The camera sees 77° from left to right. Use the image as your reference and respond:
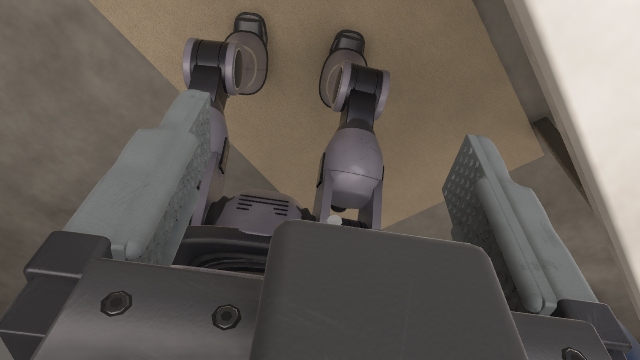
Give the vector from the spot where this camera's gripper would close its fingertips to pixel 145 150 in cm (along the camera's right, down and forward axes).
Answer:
(-5.4, 0.6, -4.5)

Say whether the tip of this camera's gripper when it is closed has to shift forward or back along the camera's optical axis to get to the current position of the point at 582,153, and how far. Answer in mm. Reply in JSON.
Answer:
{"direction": "forward", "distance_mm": 320}

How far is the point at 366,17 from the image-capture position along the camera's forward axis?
3.871 feet

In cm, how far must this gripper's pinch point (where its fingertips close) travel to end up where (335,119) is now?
125.1

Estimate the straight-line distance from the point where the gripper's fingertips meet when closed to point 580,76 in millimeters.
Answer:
366

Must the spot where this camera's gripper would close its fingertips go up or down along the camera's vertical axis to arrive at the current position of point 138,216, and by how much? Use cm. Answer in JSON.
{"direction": "down", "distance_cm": 2.2}

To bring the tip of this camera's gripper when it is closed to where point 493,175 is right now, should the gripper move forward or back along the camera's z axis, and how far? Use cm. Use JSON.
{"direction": "back", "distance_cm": 2.5}

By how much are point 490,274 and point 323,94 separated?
1127 mm

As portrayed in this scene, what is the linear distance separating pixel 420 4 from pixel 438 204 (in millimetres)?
783

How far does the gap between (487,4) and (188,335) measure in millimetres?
1307

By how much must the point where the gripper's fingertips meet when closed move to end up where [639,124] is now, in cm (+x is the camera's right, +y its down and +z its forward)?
(33.7, -4.6, 27.8)

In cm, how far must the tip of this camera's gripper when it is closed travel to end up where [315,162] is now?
135.2

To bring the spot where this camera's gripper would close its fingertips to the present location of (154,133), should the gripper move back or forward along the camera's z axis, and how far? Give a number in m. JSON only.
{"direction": "back", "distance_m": 0.038}

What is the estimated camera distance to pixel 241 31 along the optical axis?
114.2cm

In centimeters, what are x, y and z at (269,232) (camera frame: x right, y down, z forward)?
(-7.5, 7.8, 60.1)

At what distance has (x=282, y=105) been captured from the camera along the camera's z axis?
4.484ft

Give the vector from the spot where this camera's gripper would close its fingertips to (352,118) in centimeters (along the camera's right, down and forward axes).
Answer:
(5.8, -10.6, 63.5)

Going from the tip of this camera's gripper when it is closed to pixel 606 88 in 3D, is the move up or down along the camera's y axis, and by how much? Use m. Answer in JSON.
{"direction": "up", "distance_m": 0.079}

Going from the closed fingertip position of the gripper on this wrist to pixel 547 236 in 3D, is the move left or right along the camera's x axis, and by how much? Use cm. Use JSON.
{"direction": "right", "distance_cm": 5.7}

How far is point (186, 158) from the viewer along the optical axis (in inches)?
4.60
